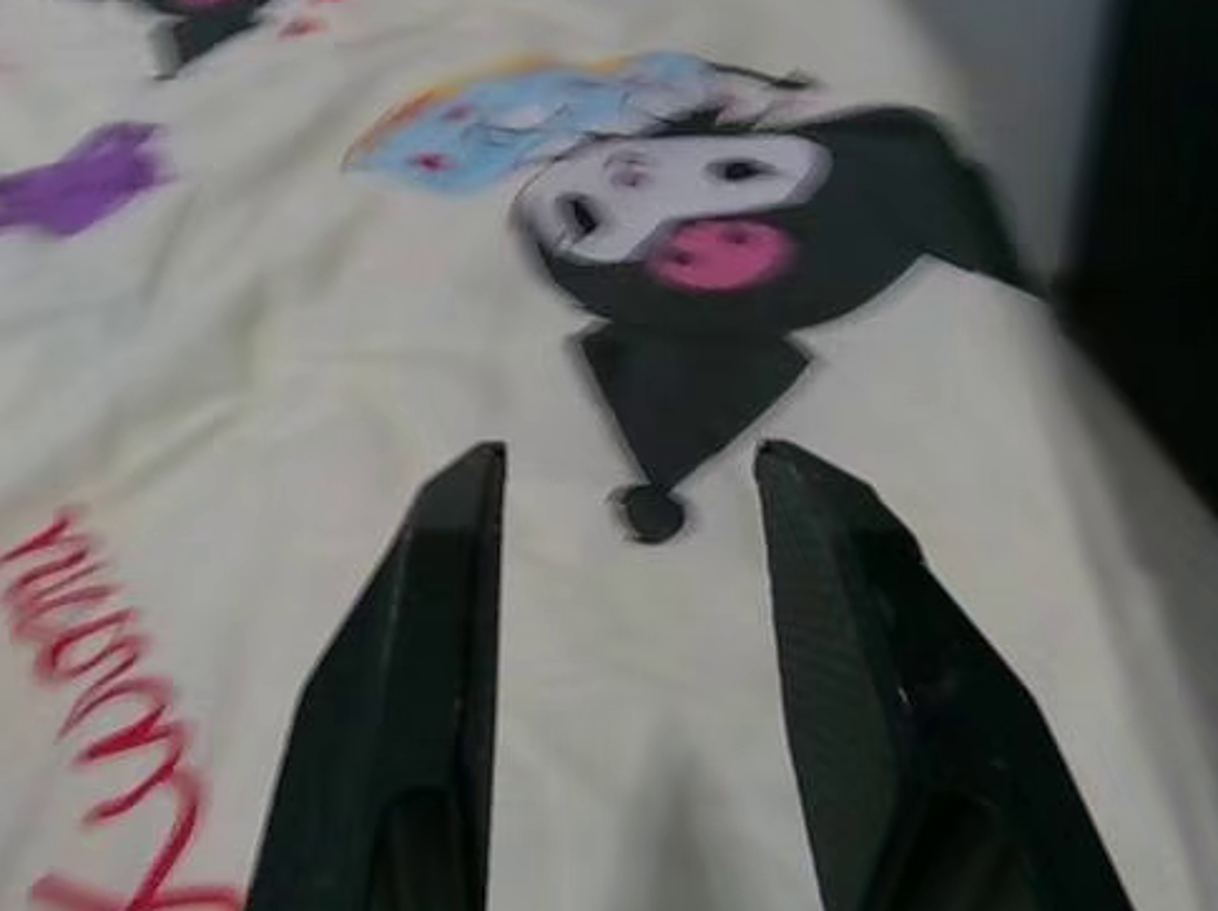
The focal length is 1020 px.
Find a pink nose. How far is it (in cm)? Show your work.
Pixel: (711, 257)
Edges: (651, 257), (789, 257)
Size in the image = 789 - 651 = 138 px
Actual size ~ 4.3 cm
Distance from the camera = focal length * actual size / size in the image = 1020 * 4.3 / 138 = 31.8 cm
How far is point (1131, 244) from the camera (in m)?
0.914
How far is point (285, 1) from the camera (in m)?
0.621
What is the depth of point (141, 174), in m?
0.441
